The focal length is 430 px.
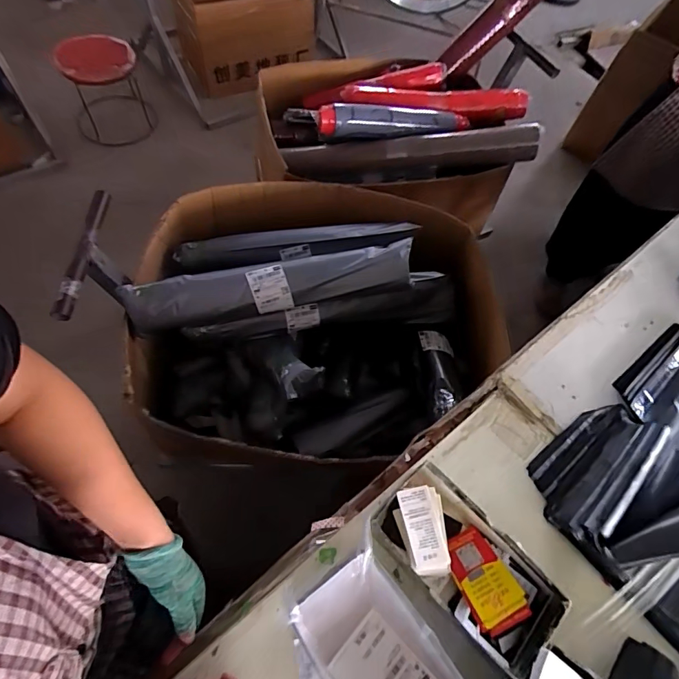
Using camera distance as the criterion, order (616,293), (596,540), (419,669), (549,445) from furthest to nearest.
(616,293) > (549,445) > (596,540) > (419,669)

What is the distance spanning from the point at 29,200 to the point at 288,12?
47.74 inches

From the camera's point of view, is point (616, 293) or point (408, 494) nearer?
point (408, 494)

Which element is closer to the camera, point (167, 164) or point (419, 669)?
point (419, 669)

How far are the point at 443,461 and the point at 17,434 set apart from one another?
0.49 m

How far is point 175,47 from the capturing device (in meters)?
1.73

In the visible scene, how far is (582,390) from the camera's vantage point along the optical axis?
0.67m

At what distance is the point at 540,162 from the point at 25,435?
99.80 inches

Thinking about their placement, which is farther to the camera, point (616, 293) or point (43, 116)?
point (43, 116)

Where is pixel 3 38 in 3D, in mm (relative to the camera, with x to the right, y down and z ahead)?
(-1184, -1059, 1512)

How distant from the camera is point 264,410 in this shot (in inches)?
35.18

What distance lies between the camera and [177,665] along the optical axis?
456mm

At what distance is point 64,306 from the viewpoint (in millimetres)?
702

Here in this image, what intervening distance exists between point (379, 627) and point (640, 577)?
0.33 m

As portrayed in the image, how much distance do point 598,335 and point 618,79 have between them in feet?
6.03

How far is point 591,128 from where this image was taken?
2117 millimetres

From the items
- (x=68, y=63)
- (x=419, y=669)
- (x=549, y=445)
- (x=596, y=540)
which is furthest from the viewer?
(x=68, y=63)

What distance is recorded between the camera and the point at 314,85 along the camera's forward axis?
1.38 meters

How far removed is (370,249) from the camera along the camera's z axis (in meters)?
0.94

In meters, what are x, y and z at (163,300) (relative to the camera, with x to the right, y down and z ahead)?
(-0.332, -0.074, 0.812)

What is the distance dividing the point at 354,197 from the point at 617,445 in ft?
2.63

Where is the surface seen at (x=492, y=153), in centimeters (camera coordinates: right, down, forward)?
(44.3, -54.0, 124.6)

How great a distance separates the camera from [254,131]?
72.61 inches
